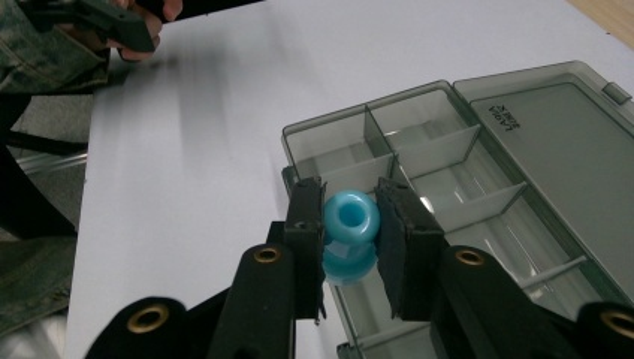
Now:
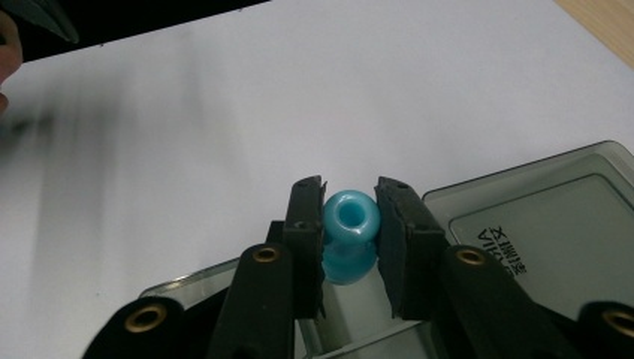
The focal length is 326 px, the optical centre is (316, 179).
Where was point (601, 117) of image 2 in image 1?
[575, 51]
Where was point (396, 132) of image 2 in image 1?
[429, 63]
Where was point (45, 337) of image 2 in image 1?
[199, 180]
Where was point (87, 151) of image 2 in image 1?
[206, 79]
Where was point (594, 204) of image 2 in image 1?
[567, 98]
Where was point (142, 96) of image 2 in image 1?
[241, 46]
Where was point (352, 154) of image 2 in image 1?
[398, 76]
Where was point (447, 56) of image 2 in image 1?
[463, 17]
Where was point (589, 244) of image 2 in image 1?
[563, 120]
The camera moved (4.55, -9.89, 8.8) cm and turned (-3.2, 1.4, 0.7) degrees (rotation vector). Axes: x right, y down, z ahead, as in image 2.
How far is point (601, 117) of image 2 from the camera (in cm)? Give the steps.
Match in image 1: (575, 51)
Lens distortion: small
Without the rotation = (575, 51) rotated by (3.2, -1.4, -0.7) degrees = (567, 29)
Parallax in y = 29 - 117 = -88 px
Pixels from centre = 29 - 179 = -150 px
Depth = (focal length * move down - pixels from centre * move ahead) / parallax = (326 * (-9.89) - (-150) * 8.8) / (-88) = (-3224.14 - (-1320)) / (-88) = -1904.14 / (-88) = 21.6 cm
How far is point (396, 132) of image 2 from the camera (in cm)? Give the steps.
Match in image 1: (429, 63)
Lens distortion: small
Without the rotation = (429, 63) rotated by (3.2, -1.4, -0.7) degrees = (421, 42)
Parallax in y = 42 - 132 = -90 px
Pixels from centre = 42 - 179 = -137 px
Depth = (focal length * move down - pixels from centre * move ahead) / parallax = (326 * (-9.89) - (-137) * 8.8) / (-90) = (-3224.14 - (-1205.6)) / (-90) = -2018.54 / (-90) = 22.4 cm
